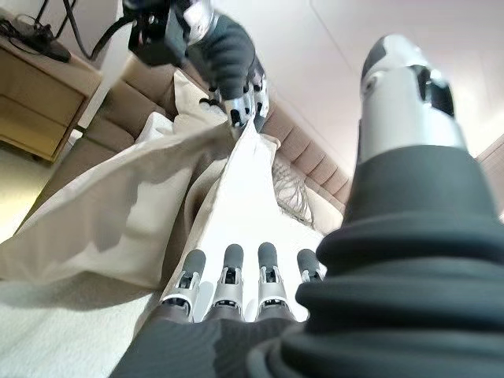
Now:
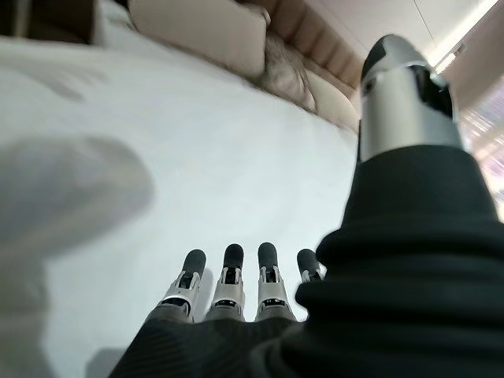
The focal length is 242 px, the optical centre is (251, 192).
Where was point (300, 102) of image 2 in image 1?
[298, 213]
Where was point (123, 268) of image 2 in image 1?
[101, 339]
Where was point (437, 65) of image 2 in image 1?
hidden
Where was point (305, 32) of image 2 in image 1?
[308, 158]
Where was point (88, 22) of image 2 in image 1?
[139, 126]
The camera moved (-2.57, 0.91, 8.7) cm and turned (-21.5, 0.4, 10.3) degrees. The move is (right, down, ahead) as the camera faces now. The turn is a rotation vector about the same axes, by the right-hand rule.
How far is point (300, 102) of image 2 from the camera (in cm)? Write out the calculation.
Same point in image 1: (298, 213)
Lens distortion: small
With the camera's turn undone = (298, 213) rotated by (21.5, -0.4, -10.3) degrees = (293, 111)
Parallax in y = 111 - 102 = 9 px, too small to triangulate
Estimated depth ≈ 127.0 cm
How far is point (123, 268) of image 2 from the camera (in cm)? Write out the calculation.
Same point in image 1: (101, 339)
Lens distortion: small
With the camera's turn undone = (101, 339) rotated by (21.5, -0.4, -10.3) degrees = (138, 254)
Parallax in x = 138 - 123 = 15 px
Pixels from centre = 138 - 251 = -113 px
Depth = (focal length × move right - pixels from centre × move ahead) / parallax = (242 × (-2.57) - (-113) × 8.7) / 15 = (-621.94 - (-983.1)) / 15 = 361.16 / 15 = 24.1 cm
